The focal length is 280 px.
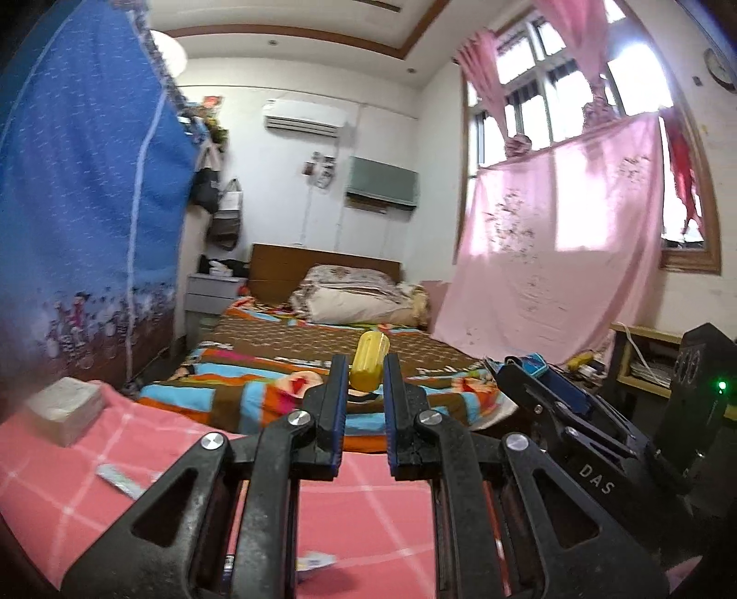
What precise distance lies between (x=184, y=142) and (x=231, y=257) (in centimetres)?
127.4

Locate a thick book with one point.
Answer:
(65, 406)

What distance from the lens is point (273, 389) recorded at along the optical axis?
609 mm

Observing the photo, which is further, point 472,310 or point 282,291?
point 282,291

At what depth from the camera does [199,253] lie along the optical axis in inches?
82.26

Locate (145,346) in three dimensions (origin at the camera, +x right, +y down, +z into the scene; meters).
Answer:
(-1.084, 0.261, 1.084)

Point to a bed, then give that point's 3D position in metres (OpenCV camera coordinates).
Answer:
[323, 350], at (-0.186, 0.263, 1.281)

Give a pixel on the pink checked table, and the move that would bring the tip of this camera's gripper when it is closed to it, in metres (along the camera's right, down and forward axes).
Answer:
(369, 498), offset (0.007, 0.189, 0.121)

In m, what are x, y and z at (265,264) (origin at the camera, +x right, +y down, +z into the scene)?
(-0.857, -0.259, 2.374)

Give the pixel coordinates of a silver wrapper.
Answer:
(118, 479)

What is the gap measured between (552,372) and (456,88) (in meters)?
2.78

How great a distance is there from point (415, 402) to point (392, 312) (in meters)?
2.09

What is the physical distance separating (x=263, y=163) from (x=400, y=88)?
6.108ft

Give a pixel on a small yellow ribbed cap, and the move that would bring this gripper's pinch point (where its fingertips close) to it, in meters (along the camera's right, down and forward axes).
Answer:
(367, 354), offset (0.002, -0.008, -0.006)

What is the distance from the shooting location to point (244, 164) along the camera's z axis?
91.98 inches

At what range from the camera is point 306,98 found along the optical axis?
7.959ft

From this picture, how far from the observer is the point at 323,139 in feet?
8.27

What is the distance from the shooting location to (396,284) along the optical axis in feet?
8.95

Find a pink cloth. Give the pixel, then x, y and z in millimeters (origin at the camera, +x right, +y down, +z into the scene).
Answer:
[553,267], at (906, -123, 1129)

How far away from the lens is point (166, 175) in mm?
1114

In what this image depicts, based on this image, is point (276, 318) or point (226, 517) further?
point (276, 318)

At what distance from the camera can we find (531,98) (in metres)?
1.31

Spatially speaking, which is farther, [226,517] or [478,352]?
[478,352]
